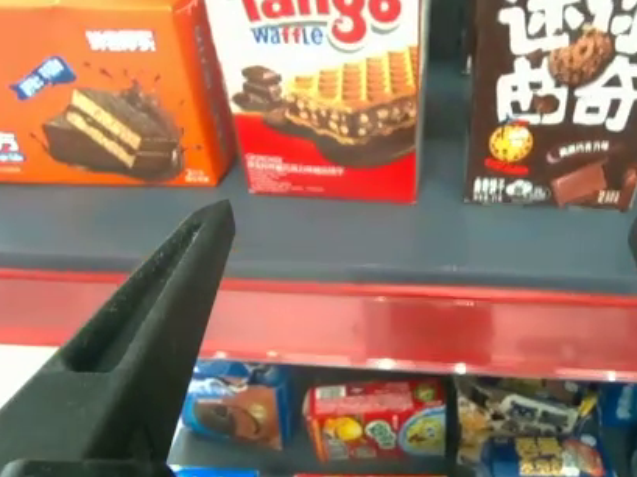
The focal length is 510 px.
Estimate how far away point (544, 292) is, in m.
0.228
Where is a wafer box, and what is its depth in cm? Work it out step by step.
Location: (316, 25)
Endpoints: (226, 84), (421, 84)
Span in pixels = 421 − 226 = 195 px
Physical span ≈ 8.9 cm
Depth = focal length × physical span ÷ span in pixels = 510 × 8.9 ÷ 195 = 23.3 cm
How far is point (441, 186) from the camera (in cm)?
28.2
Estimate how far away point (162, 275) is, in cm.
9.9
